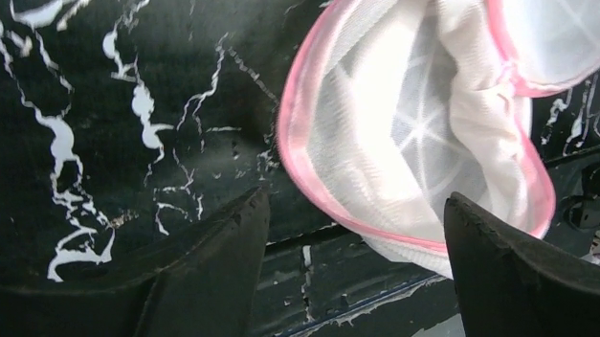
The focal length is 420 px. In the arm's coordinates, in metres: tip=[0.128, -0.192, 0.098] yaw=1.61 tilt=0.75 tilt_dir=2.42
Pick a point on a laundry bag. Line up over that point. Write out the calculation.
Laundry bag: at (434, 49)
Where the gripper would land: (303, 160)
Gap right in the image ≈ 0.102 m
Gap up in the image ≈ 0.039 m
Image right, in the arm's axes = (cos(yaw), sin(yaw)) = (cos(1.61), sin(1.61)) = (-0.039, 0.999)
Image up, in the arm's axes = (-sin(yaw), cos(yaw)) = (-0.999, -0.039)
Move = gap right × image right + gap up × image up = 0.102 × (-0.039, 0.999) + 0.039 × (-0.999, -0.039) = (-0.043, 0.100) m
Target = tip + move = (0.128, -0.192) + (-0.043, 0.100) = (0.085, -0.092) m
Length of the move = √((-0.043)² + 0.100²) = 0.109 m
Lined up before moving (within 0.02 m)? 0.109 ≥ 0.02, so no
